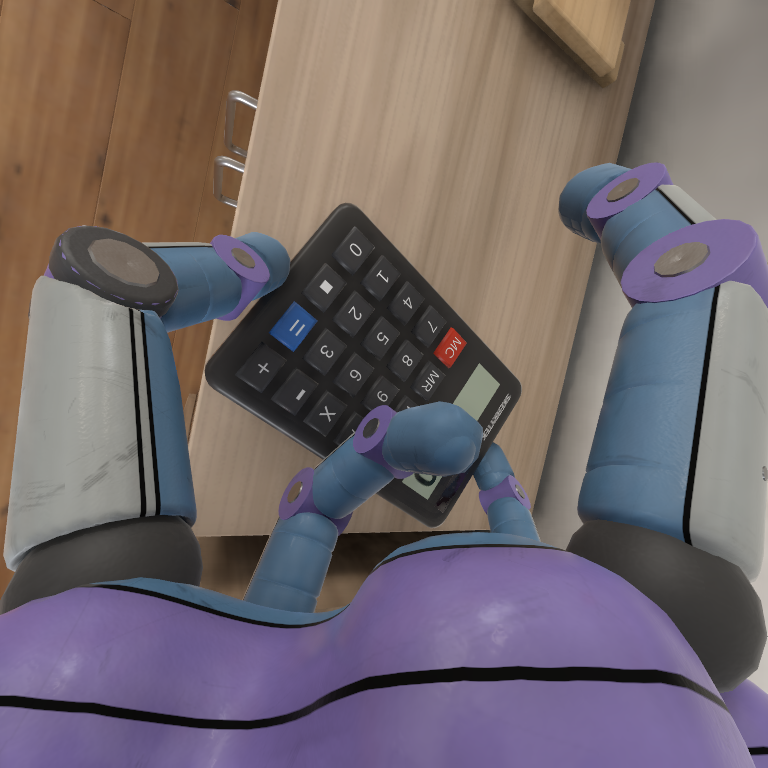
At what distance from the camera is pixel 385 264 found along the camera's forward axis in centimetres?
15.9

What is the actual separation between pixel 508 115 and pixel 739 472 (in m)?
0.29

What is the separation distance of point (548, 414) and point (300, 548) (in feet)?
0.87

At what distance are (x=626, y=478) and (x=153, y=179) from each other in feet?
3.51

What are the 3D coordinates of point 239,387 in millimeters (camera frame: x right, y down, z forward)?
(-58, 1, 140)

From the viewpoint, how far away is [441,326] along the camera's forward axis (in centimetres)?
17.5

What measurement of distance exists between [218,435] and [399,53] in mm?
252

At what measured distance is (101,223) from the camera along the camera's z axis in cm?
78.1

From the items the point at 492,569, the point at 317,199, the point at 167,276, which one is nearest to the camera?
the point at 492,569

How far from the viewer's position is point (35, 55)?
702 millimetres

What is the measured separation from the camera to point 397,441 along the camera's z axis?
0.11 meters

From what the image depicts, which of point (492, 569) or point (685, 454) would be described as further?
point (685, 454)

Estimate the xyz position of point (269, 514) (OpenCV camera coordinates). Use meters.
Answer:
(-0.070, 0.080, 0.213)

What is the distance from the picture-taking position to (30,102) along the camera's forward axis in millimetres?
707

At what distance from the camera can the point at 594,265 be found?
0.33m

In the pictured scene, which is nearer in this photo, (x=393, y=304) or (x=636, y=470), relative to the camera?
(x=636, y=470)

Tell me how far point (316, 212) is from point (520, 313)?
0.578ft

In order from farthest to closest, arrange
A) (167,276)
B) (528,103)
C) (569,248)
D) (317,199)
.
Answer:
(569,248), (528,103), (317,199), (167,276)

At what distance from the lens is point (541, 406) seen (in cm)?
30.9

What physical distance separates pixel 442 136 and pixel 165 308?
0.756 feet

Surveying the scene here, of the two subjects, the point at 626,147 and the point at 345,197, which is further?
the point at 626,147

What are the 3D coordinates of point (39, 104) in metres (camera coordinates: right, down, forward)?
(-0.706, -0.573, 0.713)

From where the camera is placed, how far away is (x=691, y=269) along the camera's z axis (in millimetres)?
67
